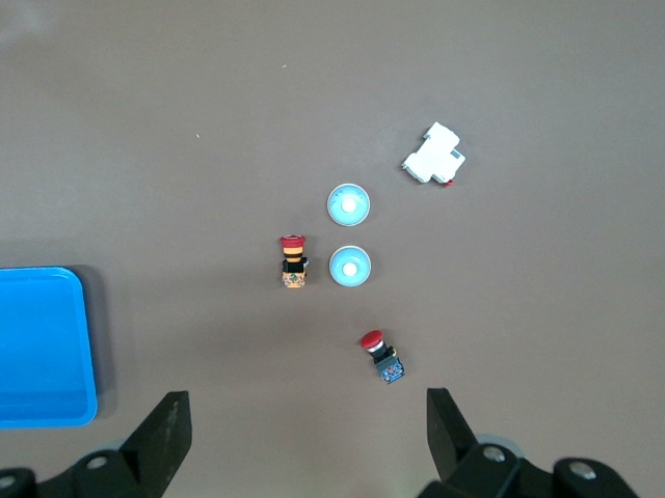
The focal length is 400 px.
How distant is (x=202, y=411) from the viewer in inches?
26.33

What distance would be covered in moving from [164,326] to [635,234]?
751 millimetres

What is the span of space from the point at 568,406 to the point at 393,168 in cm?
47.8

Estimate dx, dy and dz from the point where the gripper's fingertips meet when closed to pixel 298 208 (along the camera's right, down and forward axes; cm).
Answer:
(-4.5, -12.5, 45.7)

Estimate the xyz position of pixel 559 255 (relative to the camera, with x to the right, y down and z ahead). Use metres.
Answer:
(0.346, 0.008, 0.615)

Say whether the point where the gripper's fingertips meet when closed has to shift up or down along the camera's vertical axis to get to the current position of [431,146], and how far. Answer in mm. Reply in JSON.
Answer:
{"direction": "up", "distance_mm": 207}

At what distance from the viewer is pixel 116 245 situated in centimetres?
63.6

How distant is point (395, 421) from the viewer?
25.99 inches

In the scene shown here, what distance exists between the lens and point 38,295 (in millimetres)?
644

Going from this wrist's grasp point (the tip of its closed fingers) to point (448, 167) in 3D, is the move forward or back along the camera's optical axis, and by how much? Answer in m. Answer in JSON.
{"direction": "forward", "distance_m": 0.407}

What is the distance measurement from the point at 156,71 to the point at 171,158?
0.130 metres

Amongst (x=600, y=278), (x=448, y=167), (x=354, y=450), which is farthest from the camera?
(x=354, y=450)

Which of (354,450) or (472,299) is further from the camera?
(354,450)

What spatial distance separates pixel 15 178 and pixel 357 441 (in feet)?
2.276

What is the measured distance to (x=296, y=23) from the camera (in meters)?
0.584

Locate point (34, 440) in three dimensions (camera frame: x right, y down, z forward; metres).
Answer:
(-0.516, 0.327, 0.686)

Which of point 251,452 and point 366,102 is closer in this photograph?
point 366,102

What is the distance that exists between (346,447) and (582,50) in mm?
713

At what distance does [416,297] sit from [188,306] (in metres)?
0.364

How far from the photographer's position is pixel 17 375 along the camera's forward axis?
664 millimetres

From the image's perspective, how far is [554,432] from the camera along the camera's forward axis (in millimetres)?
653

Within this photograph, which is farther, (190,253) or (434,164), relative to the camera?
(190,253)

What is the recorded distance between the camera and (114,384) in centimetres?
66.7

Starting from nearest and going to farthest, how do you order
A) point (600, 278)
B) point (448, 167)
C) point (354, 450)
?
point (448, 167)
point (600, 278)
point (354, 450)

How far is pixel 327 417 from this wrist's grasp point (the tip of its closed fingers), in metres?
0.545

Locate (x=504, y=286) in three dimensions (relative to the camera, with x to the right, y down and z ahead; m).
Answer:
(0.264, 0.057, 0.625)

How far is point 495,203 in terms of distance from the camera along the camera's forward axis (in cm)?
60.9
